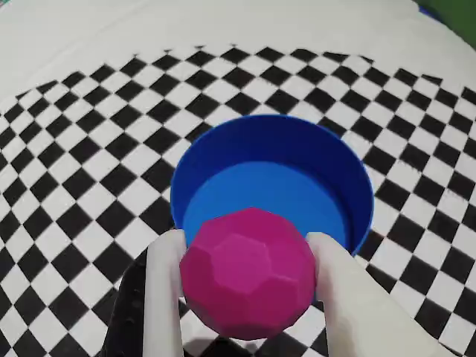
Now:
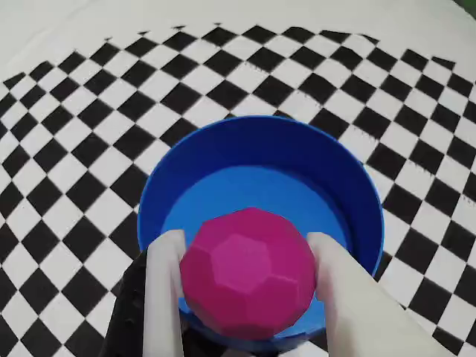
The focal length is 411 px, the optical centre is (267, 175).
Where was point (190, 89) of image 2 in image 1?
[211, 99]
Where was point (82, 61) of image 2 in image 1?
[111, 72]
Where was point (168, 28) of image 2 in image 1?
[190, 47]
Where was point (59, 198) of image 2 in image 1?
[90, 186]
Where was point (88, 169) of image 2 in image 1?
[120, 162]
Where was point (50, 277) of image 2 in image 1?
[83, 251]
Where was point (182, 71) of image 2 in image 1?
[203, 84]
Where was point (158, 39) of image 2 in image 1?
[181, 56]
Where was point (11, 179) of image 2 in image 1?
[47, 169]
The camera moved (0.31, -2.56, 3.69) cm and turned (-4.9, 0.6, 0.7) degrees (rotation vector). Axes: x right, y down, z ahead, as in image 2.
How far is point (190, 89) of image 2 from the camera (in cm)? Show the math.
Same point in image 1: (211, 99)
Lens distortion: small
Without the rotation = (211, 99) rotated by (4.9, -0.6, -0.7) degrees = (204, 63)
Parallax in y = 63 - 89 = -26 px
Pixels from centre = 63 - 175 = -112 px
Depth = (focal length × move down - pixels from centre × move ahead) / parallax = (411 × (-2.56) - (-112) × 3.69) / (-26) = (-1052.16 - (-413.28)) / (-26) = -638.88 / (-26) = 24.6 cm
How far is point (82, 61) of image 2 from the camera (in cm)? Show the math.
Same point in image 1: (111, 72)
Lens distortion: too large to triangulate
Depth ≈ 25.9 cm
